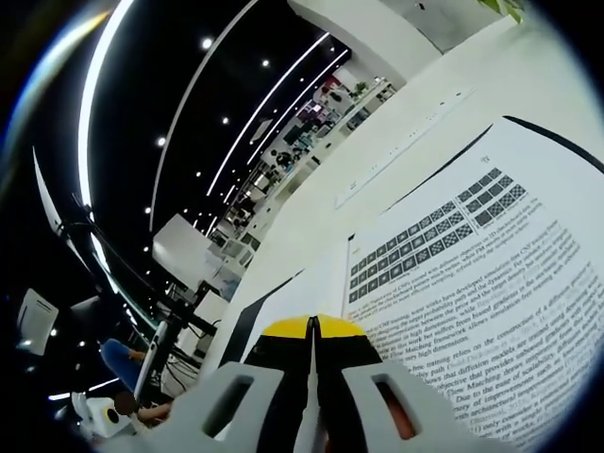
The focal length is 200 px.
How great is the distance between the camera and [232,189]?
544.9 centimetres

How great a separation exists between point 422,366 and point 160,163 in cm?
364.7

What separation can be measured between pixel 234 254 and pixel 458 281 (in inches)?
134.50

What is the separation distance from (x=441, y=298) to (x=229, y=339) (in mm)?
387

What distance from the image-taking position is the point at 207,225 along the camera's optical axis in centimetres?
514.7

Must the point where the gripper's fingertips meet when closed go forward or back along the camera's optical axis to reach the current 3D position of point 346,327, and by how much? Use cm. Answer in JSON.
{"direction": "back", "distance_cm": 3.3}

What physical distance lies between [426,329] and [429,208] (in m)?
0.087

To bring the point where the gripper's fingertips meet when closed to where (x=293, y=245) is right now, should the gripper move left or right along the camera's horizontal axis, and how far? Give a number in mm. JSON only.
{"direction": "left", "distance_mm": 33}

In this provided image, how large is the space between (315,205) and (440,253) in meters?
0.379

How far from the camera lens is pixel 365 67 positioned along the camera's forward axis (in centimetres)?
480.2

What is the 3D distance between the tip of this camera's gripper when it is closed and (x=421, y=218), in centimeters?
10.4

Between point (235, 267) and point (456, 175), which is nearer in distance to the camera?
point (456, 175)

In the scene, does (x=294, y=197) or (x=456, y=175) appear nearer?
(x=456, y=175)

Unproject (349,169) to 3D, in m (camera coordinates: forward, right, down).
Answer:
(0.417, 0.089, -0.135)

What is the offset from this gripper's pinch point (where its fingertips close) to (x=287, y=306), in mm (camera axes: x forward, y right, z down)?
(100, -30, 28)

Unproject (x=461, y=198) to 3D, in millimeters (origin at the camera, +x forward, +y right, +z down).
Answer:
(102, 100, -21)

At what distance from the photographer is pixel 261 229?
9.098 feet

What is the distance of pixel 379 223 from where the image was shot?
0.170 meters

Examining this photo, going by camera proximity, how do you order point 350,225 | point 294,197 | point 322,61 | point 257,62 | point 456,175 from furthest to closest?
point 322,61 → point 257,62 → point 294,197 → point 350,225 → point 456,175

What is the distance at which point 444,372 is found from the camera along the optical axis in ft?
0.167

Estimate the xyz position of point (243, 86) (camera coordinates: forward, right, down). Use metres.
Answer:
(3.249, -1.399, -3.062)

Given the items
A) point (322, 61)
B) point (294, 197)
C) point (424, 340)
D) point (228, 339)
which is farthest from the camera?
point (322, 61)

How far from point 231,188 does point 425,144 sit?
587.9cm

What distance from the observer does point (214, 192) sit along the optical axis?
5.260 m

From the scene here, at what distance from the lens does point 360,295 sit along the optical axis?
0.433ft

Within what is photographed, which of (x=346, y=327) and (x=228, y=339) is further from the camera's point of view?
(x=228, y=339)

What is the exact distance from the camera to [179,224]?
4.244 metres
